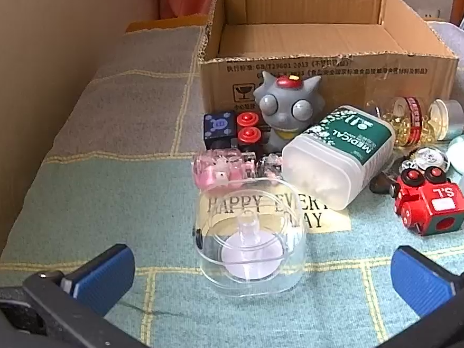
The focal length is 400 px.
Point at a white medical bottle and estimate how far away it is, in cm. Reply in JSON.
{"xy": [331, 161], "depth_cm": 28.9}
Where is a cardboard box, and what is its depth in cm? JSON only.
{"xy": [360, 37], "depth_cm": 52.0}
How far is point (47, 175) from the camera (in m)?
0.344
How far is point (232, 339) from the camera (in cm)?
22.8
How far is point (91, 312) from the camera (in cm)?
7.6
